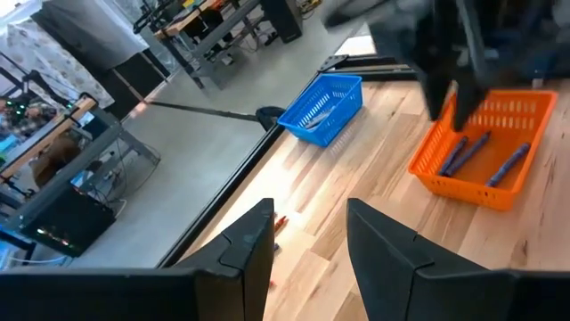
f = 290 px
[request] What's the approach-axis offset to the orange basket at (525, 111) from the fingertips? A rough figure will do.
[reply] 26 centimetres
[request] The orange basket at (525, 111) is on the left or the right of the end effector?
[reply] right
